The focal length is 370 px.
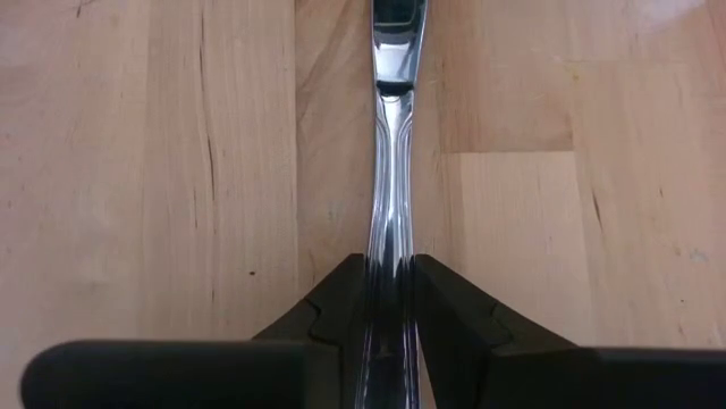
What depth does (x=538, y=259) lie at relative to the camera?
0.12 metres

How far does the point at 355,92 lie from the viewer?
0.12 m

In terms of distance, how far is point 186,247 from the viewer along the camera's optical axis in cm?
11.2

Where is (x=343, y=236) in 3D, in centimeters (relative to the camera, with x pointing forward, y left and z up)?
(11.6, 0.5, -0.9)

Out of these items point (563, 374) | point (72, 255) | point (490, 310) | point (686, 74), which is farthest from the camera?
point (686, 74)

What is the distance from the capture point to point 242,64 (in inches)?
4.79

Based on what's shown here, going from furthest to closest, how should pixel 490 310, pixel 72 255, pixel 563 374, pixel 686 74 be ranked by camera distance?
pixel 686 74, pixel 72 255, pixel 490 310, pixel 563 374

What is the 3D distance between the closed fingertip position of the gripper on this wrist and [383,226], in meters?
0.01

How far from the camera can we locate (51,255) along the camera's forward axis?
10.9 centimetres

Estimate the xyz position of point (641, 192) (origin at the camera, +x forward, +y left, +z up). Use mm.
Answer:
(124, -96, 5)

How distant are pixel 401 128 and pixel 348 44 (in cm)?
3.5

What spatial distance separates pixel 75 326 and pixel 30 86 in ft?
0.25

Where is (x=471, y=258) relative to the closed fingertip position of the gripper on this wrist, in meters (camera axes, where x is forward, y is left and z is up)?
(0.008, -0.025, 0.002)

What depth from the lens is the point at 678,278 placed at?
0.395 ft

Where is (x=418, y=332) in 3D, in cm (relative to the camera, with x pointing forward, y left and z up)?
(10.0, -1.6, -3.4)

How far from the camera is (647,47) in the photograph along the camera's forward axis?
5.19 inches

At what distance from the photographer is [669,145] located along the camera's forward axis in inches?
4.99

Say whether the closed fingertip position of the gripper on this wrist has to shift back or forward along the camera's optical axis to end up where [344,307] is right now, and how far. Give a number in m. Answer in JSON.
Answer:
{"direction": "back", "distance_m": 0.039}

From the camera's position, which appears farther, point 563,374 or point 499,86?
point 499,86

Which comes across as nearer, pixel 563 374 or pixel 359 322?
pixel 563 374

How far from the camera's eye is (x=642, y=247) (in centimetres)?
12.1

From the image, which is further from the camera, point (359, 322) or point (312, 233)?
point (312, 233)

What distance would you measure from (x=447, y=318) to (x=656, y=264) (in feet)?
0.30

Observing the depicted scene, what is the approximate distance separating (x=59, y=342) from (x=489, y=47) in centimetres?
16.5

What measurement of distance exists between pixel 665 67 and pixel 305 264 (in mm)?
145

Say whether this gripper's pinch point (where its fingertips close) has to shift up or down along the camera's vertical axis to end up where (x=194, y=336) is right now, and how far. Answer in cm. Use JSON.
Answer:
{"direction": "down", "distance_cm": 2.0}

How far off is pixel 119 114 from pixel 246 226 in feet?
0.18
